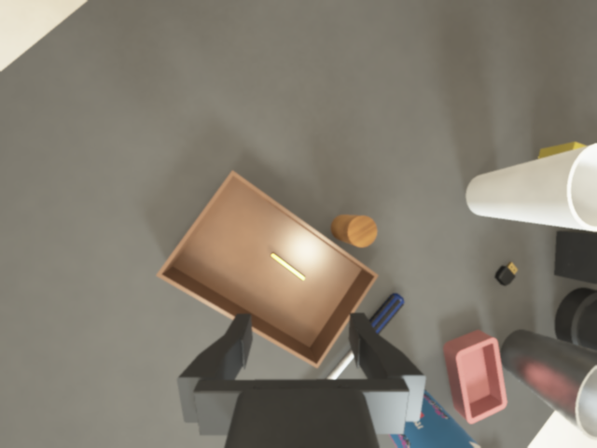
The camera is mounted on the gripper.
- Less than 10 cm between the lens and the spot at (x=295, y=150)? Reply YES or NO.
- NO.
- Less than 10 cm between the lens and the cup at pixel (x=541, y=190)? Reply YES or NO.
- NO.
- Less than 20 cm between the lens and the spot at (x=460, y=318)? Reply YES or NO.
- NO.
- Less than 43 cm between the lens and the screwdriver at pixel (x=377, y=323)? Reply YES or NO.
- YES.
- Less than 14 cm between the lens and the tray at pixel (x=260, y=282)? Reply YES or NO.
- NO.
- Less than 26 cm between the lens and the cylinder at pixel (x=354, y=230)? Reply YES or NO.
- YES.
